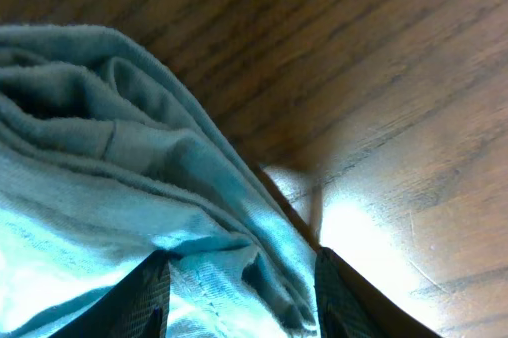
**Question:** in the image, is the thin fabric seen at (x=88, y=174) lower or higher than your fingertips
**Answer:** higher

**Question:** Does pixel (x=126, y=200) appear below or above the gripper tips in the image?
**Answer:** above

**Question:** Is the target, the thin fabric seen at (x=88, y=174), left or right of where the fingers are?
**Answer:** left

